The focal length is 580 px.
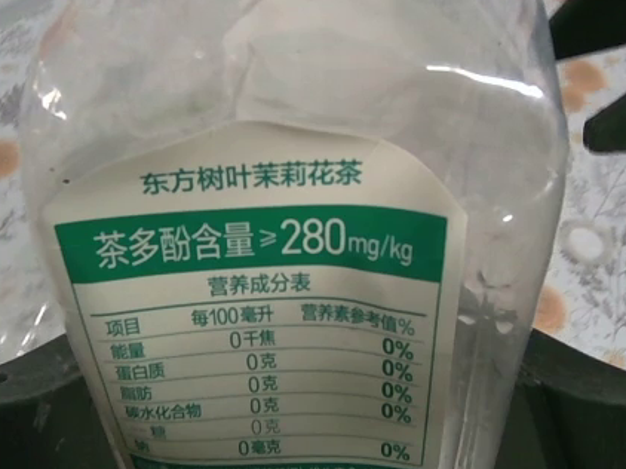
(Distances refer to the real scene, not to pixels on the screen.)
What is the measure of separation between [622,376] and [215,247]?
63 millimetres

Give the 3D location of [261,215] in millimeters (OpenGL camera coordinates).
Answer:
(-4, 1, -43)

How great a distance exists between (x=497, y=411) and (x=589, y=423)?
1.13 inches

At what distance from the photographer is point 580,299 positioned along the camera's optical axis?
50.5 centimetres

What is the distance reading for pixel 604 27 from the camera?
0.781ft

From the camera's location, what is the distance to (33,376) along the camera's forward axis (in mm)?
77

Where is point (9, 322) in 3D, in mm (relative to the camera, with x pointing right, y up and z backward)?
(-230, -67, -440)

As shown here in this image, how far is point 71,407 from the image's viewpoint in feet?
0.24

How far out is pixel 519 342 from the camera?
91mm

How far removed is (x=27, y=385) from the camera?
7.3cm

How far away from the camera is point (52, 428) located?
6.7 cm

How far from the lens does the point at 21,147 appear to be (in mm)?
504

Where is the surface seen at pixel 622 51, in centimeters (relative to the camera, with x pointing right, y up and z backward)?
(34.9, 20.7, -64.4)

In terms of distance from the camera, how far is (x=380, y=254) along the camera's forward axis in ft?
0.15

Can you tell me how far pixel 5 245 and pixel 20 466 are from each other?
46.0cm
